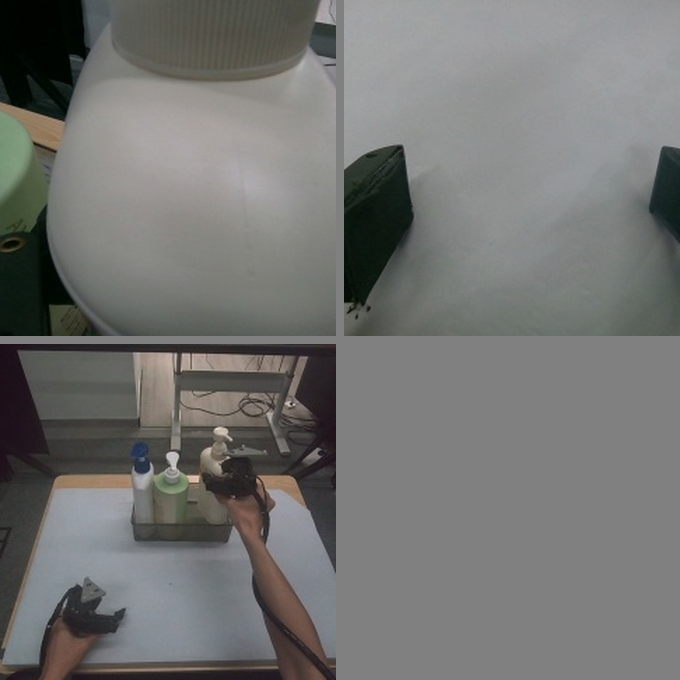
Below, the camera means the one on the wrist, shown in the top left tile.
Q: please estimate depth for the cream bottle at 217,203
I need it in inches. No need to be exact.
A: 2 in.
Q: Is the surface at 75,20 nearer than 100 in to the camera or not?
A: Yes.
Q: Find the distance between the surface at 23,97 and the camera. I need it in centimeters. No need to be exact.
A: 151 cm.
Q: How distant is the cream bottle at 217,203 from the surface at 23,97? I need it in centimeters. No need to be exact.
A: 168 cm.
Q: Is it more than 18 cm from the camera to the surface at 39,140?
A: Yes.
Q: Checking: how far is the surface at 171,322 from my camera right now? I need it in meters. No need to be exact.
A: 0.05 m.
